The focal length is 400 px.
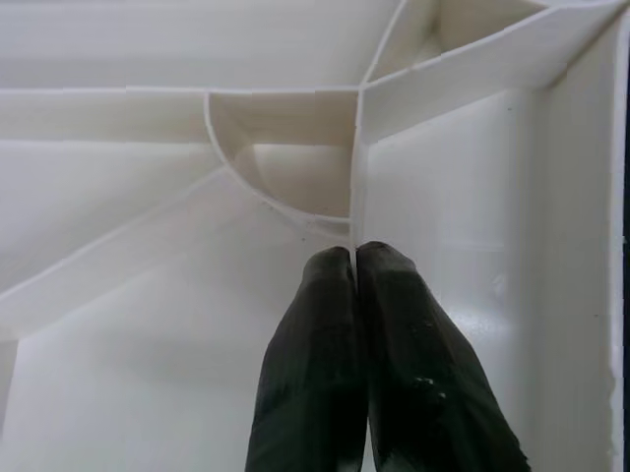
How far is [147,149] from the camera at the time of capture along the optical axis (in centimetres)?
14.2

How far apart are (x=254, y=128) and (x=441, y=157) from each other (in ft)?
0.190

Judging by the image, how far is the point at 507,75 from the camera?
0.355 feet

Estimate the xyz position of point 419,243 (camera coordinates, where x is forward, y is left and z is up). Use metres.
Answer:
(0.117, -0.031, -0.003)

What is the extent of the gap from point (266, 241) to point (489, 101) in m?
0.080

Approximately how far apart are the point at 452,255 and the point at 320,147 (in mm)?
53

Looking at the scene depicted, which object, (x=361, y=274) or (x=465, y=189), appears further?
(x=465, y=189)

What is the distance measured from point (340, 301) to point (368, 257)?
1.9 cm

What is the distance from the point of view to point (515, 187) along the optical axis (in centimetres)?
11.2

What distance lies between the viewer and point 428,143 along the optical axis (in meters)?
0.119

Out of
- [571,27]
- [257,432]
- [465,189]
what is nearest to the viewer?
[257,432]

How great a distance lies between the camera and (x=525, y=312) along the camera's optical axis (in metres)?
0.105

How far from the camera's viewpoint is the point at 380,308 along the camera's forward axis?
6.8 centimetres

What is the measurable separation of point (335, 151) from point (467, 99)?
0.138ft

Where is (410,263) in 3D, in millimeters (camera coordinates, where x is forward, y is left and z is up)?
(81, -20, -6)

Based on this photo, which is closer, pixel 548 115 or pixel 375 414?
pixel 375 414

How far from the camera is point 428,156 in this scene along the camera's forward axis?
119 millimetres

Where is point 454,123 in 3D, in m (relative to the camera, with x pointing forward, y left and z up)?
(0.119, -0.042, 0.033)

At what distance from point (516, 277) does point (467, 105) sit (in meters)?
0.053

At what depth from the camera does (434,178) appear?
0.389 feet

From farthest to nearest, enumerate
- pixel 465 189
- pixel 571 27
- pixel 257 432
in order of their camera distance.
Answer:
1. pixel 465 189
2. pixel 571 27
3. pixel 257 432

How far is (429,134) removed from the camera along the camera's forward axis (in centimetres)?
11.9

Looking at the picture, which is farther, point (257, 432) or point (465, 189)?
point (465, 189)
